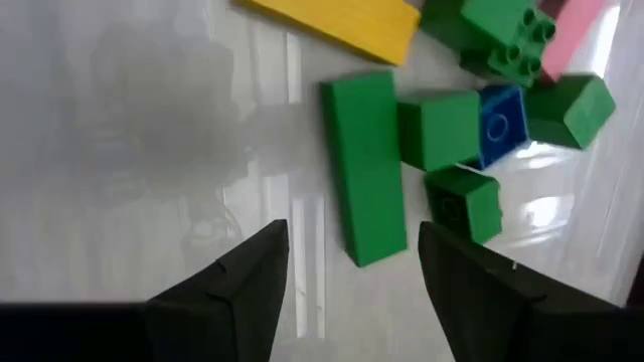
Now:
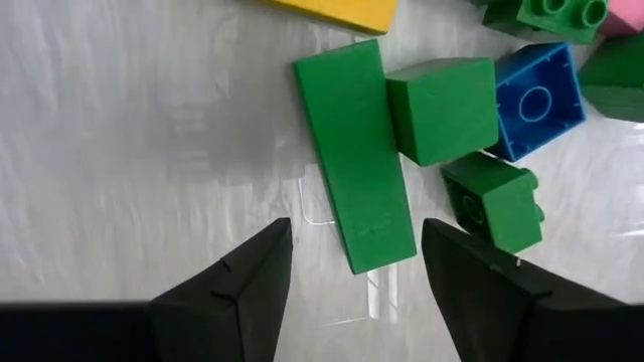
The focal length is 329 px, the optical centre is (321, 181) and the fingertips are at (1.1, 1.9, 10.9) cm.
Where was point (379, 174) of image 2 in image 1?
[386, 178]
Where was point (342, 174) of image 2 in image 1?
[358, 177]
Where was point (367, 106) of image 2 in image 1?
[382, 122]
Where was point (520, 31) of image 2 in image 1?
[484, 74]
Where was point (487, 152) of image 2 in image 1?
[460, 164]
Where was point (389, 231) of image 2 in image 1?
[388, 228]
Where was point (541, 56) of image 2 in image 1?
[501, 94]
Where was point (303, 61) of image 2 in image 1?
[335, 81]
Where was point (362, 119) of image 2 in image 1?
[377, 132]
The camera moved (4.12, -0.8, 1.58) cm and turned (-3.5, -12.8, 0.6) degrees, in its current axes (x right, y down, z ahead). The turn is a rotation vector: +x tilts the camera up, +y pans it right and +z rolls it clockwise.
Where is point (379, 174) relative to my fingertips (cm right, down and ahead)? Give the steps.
Same point in image 1: (386, 178)
Lens distortion: small
With the camera's turn undone = (386, 178) rotated by (3.5, 12.8, -0.6) degrees = (467, 156)
Parallax in x = 467 - 379 = 88 px
Pixels from centre = 467 - 321 = 146 px
Depth = (focal length * move right - pixels from centre * move ahead) / parallax = (329 * 4.12 - 146 * 1.58) / 88 = (1355.48 - 230.68) / 88 = 1124.8 / 88 = 12.8 cm
Right of the camera = (x - centre x) * depth / focal length = (379 - 321) * 12.8 / 329 = 2.3 cm
Down from the camera = (y - centre y) * depth / focal length = (174 - 181) * 12.8 / 329 = -0.3 cm
Offset = (right, down, depth) - fingertips = (2.3, -0.3, 12.8) - (1.1, 1.9, 10.9) = (1.2, -2.2, 1.9) cm
Is that point where the fingertips would close? no
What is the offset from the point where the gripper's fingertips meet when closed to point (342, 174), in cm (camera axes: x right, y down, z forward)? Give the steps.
Same point in image 1: (358, 177)
Lens distortion: small
With the camera's turn undone = (358, 177) rotated by (3.5, 12.8, -0.6) degrees = (436, 155)
Parallax in x = 436 - 342 = 94 px
Pixels from centre = 436 - 321 = 115 px
Depth = (focal length * move right - pixels from centre * move ahead) / parallax = (329 * 4.12 - 115 * 1.58) / 94 = (1355.48 - 181.7) / 94 = 1173.78 / 94 = 12.5 cm
Right of the camera = (x - centre x) * depth / focal length = (342 - 321) * 12.5 / 329 = 0.8 cm
Down from the camera = (y - centre y) * depth / focal length = (174 - 181) * 12.5 / 329 = -0.3 cm
Offset = (right, down, depth) - fingertips = (0.8, -0.3, 12.5) - (1.1, 1.9, 10.9) = (-0.3, -2.2, 1.6) cm
Is that point where the fingertips would close? no
